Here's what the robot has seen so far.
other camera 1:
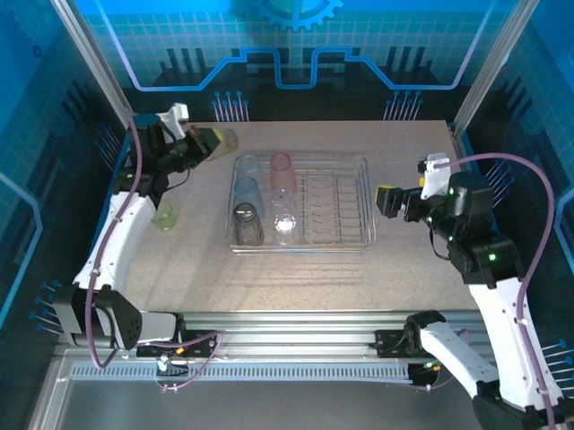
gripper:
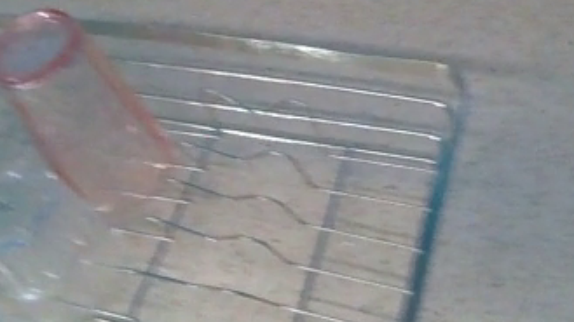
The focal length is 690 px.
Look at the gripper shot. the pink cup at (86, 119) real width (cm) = 7.0
